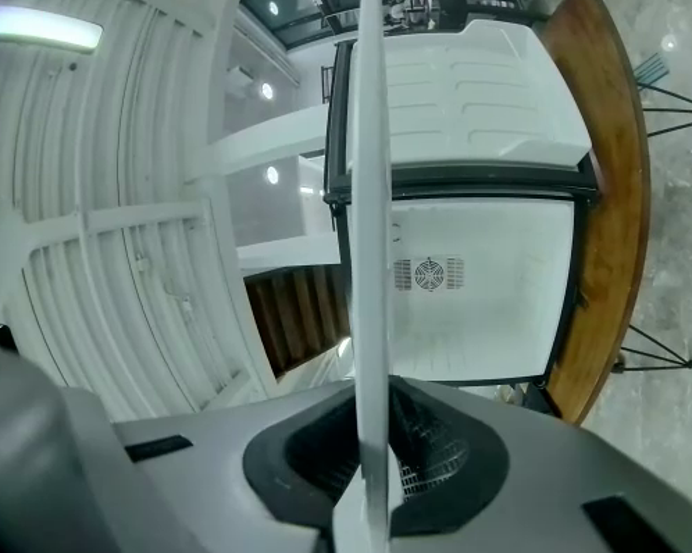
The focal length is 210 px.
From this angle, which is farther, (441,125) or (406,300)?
(406,300)

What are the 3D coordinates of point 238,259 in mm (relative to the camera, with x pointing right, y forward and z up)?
(-1018, 1917, 159)

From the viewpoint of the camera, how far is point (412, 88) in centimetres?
27.5

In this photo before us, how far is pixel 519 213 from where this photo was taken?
39.6 centimetres

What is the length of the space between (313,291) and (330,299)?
0.942 ft

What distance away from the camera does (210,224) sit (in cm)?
163.7

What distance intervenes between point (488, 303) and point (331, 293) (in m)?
2.592

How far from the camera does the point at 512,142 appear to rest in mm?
219

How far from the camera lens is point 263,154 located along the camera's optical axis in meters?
1.375

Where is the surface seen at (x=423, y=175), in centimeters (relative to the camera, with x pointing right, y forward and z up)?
(10.3, 25.8, 14.0)

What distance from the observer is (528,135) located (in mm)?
210

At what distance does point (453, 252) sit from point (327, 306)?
2538 millimetres

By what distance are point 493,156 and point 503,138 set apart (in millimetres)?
44

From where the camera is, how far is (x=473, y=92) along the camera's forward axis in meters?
0.240

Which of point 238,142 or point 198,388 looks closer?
point 238,142

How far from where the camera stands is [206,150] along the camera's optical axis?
1473 mm

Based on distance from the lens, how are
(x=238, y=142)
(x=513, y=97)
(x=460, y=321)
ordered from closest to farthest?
(x=513, y=97)
(x=460, y=321)
(x=238, y=142)

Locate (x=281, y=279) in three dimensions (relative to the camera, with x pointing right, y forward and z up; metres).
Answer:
(-0.771, 2.498, -0.042)

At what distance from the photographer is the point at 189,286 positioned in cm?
169.0

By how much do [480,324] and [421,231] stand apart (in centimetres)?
31.9

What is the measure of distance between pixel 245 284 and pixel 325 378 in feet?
7.152

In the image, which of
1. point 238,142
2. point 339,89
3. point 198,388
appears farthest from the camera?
point 198,388

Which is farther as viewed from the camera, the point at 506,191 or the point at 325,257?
the point at 325,257
